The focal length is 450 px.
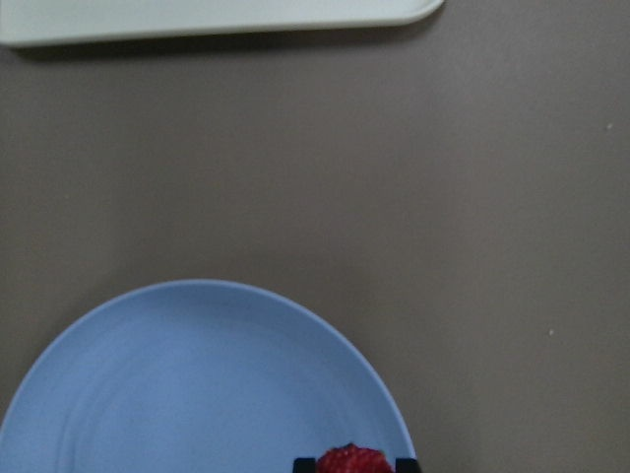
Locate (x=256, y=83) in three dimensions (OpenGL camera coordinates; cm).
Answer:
(-3.6, 9.2, -27.7)

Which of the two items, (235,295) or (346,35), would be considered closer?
(235,295)

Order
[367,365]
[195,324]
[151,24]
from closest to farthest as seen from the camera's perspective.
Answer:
[367,365], [195,324], [151,24]

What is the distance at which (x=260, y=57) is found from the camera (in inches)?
10.95

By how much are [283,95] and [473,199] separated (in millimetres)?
128

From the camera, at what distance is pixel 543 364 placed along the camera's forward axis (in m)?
0.247

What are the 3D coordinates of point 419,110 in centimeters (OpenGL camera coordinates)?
(6.1, 7.3, -26.6)

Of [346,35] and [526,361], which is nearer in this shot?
[526,361]

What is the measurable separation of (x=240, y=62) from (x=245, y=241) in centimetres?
11.0

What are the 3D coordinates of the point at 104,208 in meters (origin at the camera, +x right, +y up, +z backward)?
(-0.129, 0.016, -0.279)

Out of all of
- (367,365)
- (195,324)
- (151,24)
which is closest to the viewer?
(367,365)

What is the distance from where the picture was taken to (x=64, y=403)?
255mm

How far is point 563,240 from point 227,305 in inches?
7.43

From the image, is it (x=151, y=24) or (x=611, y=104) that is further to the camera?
(x=151, y=24)

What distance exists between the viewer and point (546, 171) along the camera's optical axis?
25.6 cm

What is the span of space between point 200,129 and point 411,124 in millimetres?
127

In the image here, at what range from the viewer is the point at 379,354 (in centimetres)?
25.5

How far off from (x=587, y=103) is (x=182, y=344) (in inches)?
10.54

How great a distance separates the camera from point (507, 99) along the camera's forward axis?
262 mm

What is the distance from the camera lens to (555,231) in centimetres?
25.3

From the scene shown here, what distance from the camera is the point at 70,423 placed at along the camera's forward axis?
0.846 ft

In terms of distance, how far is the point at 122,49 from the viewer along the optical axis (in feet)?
0.942

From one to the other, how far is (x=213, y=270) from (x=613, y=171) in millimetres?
234
